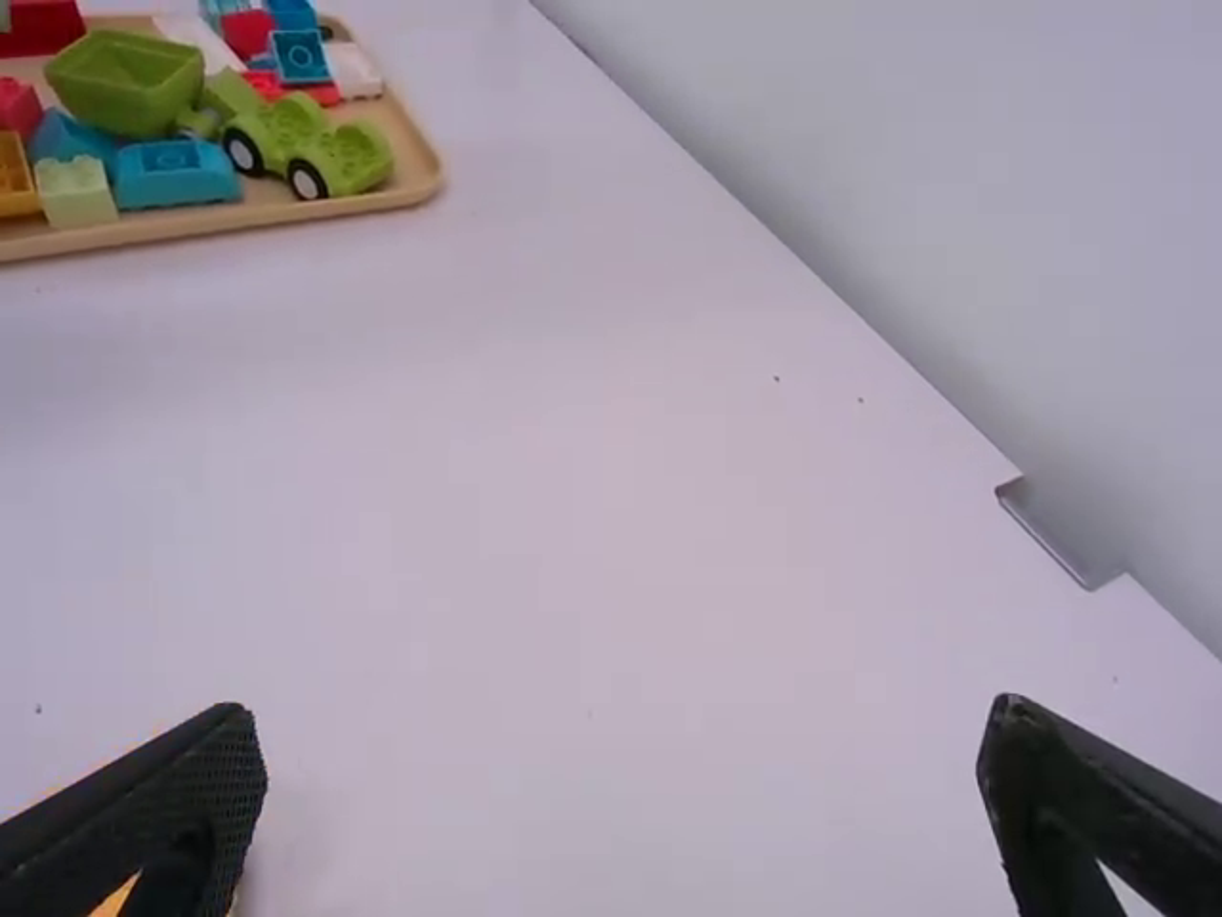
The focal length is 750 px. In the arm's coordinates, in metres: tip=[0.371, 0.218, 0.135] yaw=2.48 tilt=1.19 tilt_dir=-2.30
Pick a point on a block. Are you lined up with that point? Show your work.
Block: pixel (73, 191)
Going straight down, the gripper lands: below the image
Offset right in the image ≈ -0.260 m
Offset up in the image ≈ 0.324 m
Image right, in the arm's axes = (cos(yaw), sin(yaw)) = (cos(2.48), sin(2.48)) = (-0.789, 0.614)
Image up, in the arm's axes = (-sin(yaw), cos(yaw)) = (-0.614, -0.789)
Move = offset right × image right + offset up × image up = -0.260 × (-0.789, 0.614) + 0.324 × (-0.614, -0.789) = (0.006, -0.415) m
Target = tip + move = (0.371, 0.218) + (0.006, -0.415) = (0.377, -0.197) m
Distance to move = √(0.006² + (-0.415)²) = 0.415 m
Lined up (within 0.02 m)? 0.415 ≥ 0.02, so no
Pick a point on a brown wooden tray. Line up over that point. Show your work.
Brown wooden tray: pixel (270, 205)
Going straight down, the gripper lands: below the image
Offset right in the image ≈ -0.175 m
Offset up in the image ≈ 0.362 m
Image right, in the arm's axes = (cos(yaw), sin(yaw)) = (cos(2.48), sin(2.48)) = (-0.789, 0.614)
Image up, in the arm's axes = (-sin(yaw), cos(yaw)) = (-0.614, -0.789)
Move = offset right × image right + offset up × image up = -0.175 × (-0.789, 0.614) + 0.362 × (-0.614, -0.789) = (-0.084, -0.393) m
Target = tip + move = (0.371, 0.218) + (-0.084, -0.393) = (0.287, -0.175) m
Distance to move = √((-0.084)² + (-0.393)²) = 0.402 m
Lined up to begin with (within 0.02 m)? 0.402 ≥ 0.02, so no
